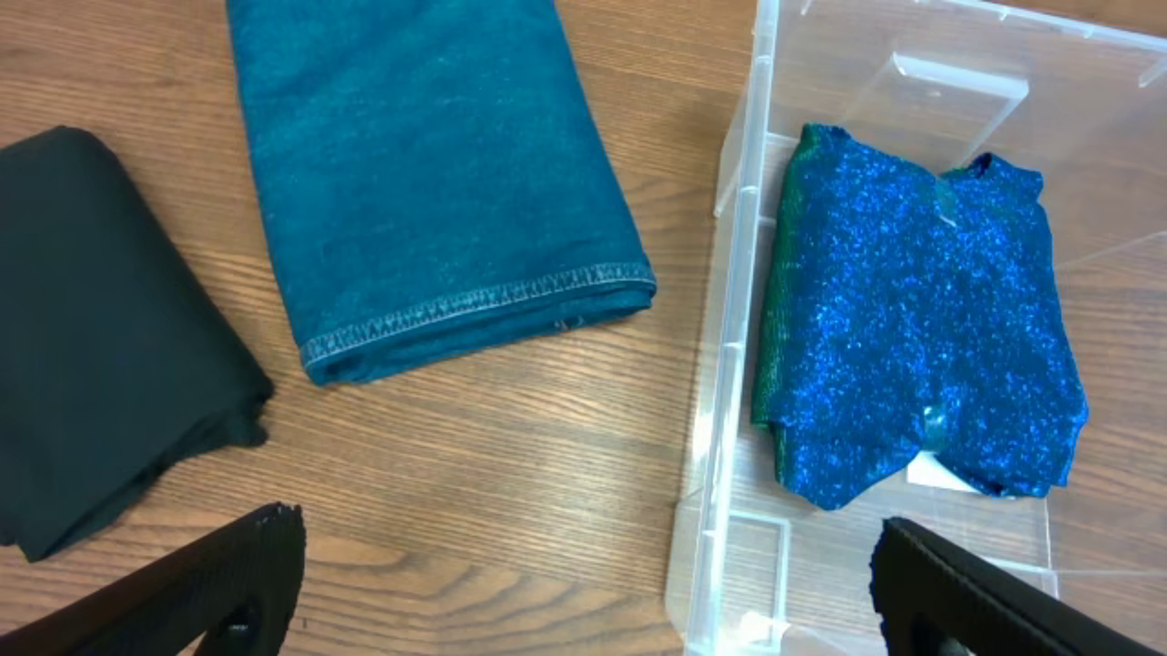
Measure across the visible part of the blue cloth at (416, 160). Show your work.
Real size ≈ 21.1 cm
Edges: (260, 200), (589, 117)
Size in pixels = √((589 - 260)² + (200 - 117)²) = 339 px
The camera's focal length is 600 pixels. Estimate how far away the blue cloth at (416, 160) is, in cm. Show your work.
Depth = focal length × real size / size in pixels = 600 × 21.1 / 339 = 37.3 cm
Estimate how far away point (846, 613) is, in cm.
35.6
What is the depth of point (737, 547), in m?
0.363
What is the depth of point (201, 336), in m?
0.340
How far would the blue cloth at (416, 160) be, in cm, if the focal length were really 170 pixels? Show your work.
Depth = focal length × real size / size in pixels = 170 × 21.1 / 339 = 10.6 cm
